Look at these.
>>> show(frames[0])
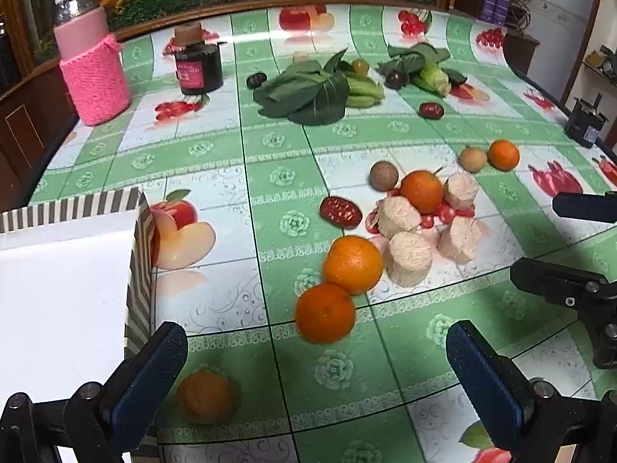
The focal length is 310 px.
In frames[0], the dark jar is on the left.
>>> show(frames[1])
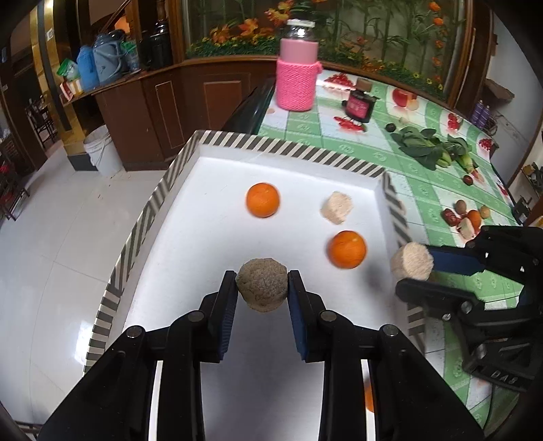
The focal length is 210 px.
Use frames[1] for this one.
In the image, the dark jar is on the right.
